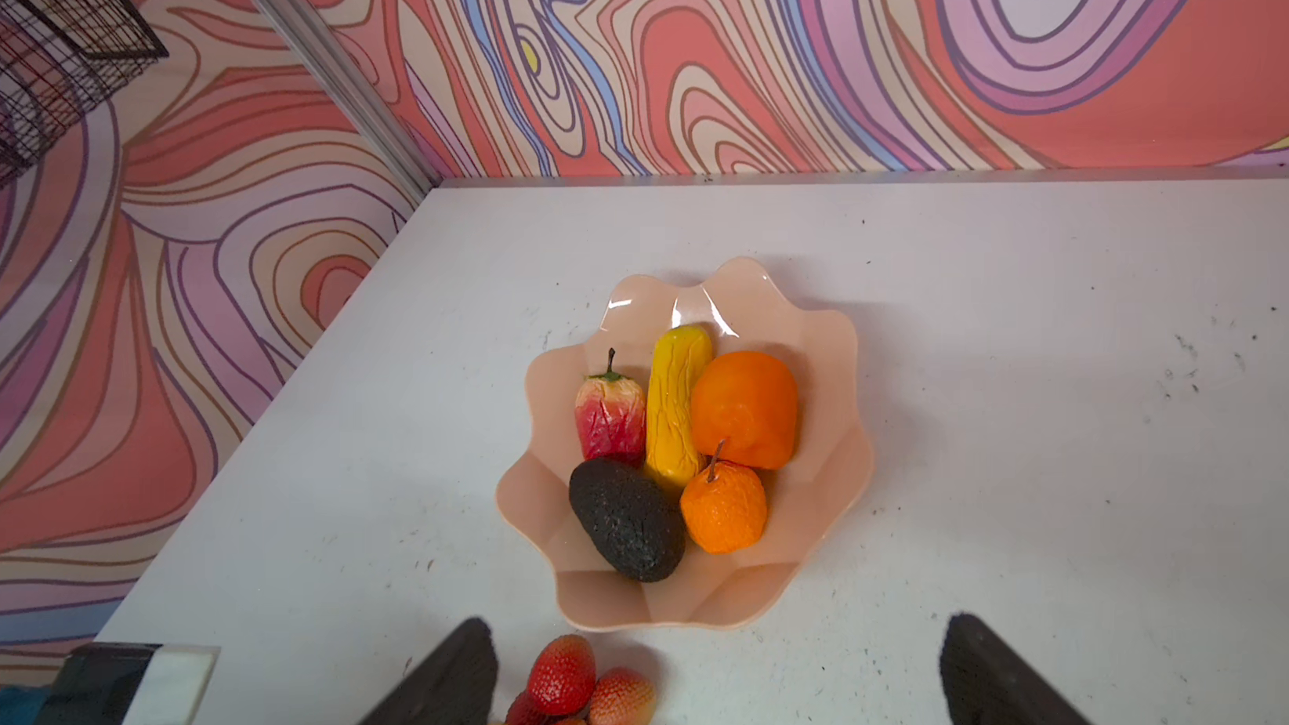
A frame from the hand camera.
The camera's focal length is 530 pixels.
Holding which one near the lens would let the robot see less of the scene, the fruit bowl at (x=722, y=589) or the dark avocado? The fruit bowl.
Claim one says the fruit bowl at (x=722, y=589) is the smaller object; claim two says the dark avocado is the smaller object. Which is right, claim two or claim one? Claim two.
